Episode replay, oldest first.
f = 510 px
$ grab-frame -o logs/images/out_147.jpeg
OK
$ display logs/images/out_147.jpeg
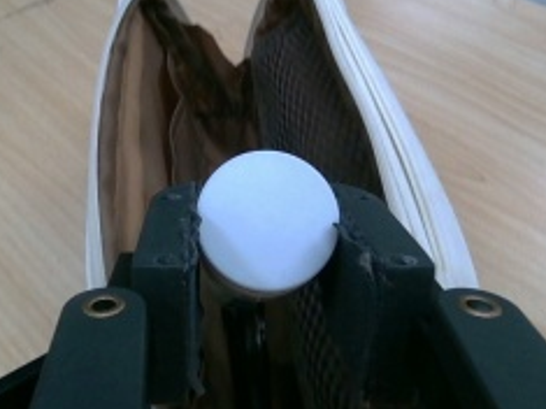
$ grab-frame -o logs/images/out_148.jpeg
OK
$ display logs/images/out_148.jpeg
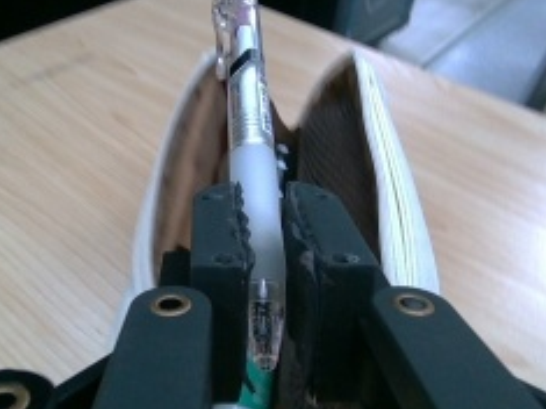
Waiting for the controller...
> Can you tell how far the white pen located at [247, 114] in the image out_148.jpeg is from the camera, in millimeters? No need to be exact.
135
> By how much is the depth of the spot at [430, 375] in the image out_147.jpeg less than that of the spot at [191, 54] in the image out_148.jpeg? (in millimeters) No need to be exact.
379
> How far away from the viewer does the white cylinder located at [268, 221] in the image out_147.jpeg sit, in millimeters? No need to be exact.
93
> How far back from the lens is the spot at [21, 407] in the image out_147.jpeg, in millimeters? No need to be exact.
64
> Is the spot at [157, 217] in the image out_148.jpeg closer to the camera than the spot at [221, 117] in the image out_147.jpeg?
Yep
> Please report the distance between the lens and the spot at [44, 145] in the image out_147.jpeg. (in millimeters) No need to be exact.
277
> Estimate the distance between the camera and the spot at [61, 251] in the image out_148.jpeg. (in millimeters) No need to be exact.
274
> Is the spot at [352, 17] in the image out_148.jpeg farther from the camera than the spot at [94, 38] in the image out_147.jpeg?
Yep
